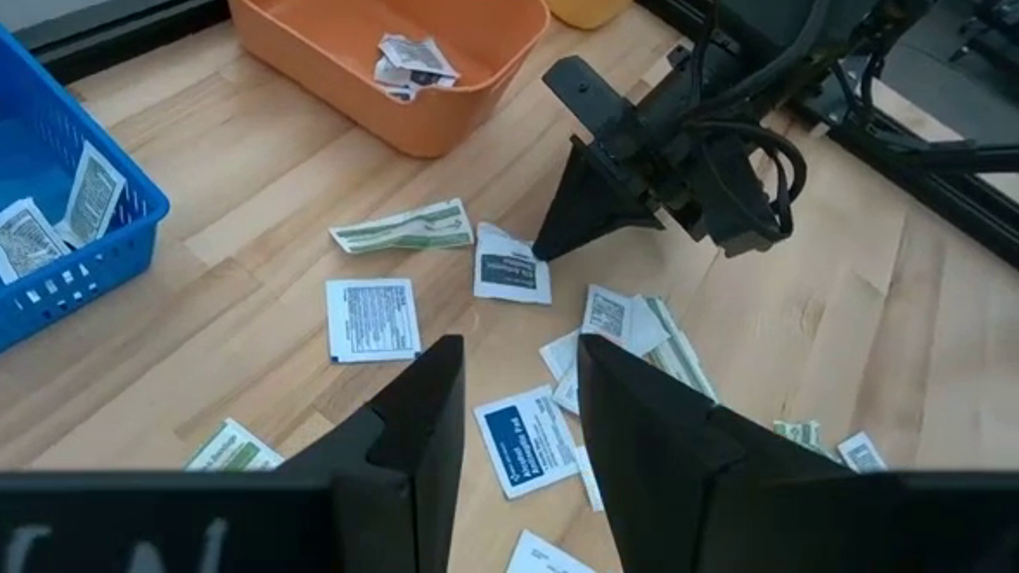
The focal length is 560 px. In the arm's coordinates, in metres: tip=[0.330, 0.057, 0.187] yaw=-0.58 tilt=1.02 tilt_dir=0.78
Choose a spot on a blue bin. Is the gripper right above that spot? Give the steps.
Blue bin: at (6, 128)
Spot straight below the gripper: (365, 545)
Gap right in the picture ≈ -0.222 m
Gap up in the picture ≈ 0.193 m
Picture right, in the arm's axes = (cos(yaw), sin(yaw)) = (cos(-0.58), sin(-0.58)) = (0.836, -0.548)
Picture up, in the arm's axes = (-sin(yaw), cos(yaw)) = (0.548, 0.836)
Move = gap right × picture right + gap up × picture up = -0.222 × (0.836, -0.548) + 0.193 × (0.548, 0.836) = (-0.080, 0.283) m
New position = tip + move = (0.330, 0.057) + (-0.080, 0.283) = (0.250, 0.340) m
Distance to move = √((-0.080)² + 0.283²) = 0.294 m
Lined up (within 0.02 m)? 0.294 ≥ 0.02, so no
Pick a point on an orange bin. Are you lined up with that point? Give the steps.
Orange bin: at (320, 0)
Spot straight below the gripper: (365, 545)
Gap right in the picture ≈ -0.083 m
Gap up in the picture ≈ 0.378 m
Picture right, in the arm's axes = (cos(yaw), sin(yaw)) = (cos(-0.58), sin(-0.58)) = (0.836, -0.548)
Picture up, in the arm's axes = (-sin(yaw), cos(yaw)) = (0.548, 0.836)
Move = gap right × picture right + gap up × picture up = -0.083 × (0.836, -0.548) + 0.378 × (0.548, 0.836) = (0.138, 0.361) m
New position = tip + move = (0.330, 0.057) + (0.138, 0.361) = (0.468, 0.418) m
Distance to move = √(0.138² + 0.361²) = 0.386 m
Lined up (within 0.02 m)? 0.386 ≥ 0.02, so no
